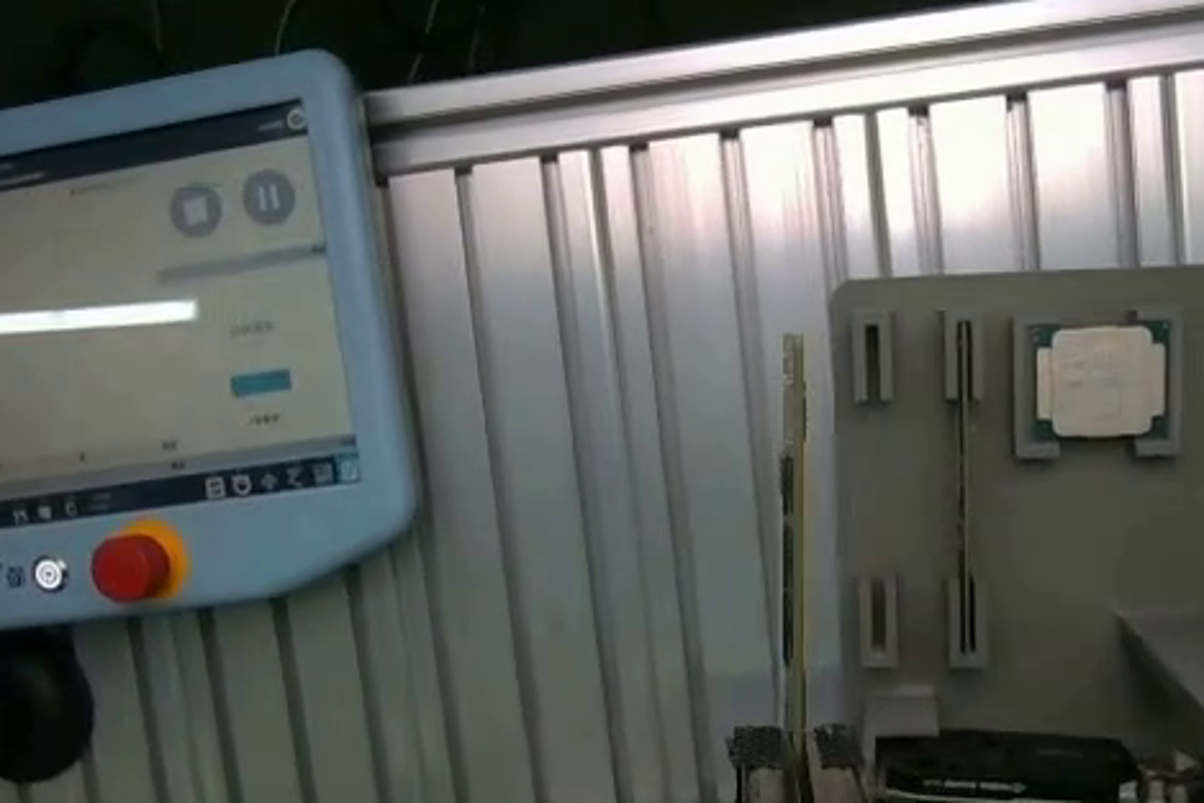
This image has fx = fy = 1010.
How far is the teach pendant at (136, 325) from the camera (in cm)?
43.6
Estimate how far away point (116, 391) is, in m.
0.444
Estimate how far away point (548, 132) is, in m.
0.439
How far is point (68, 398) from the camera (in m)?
0.447
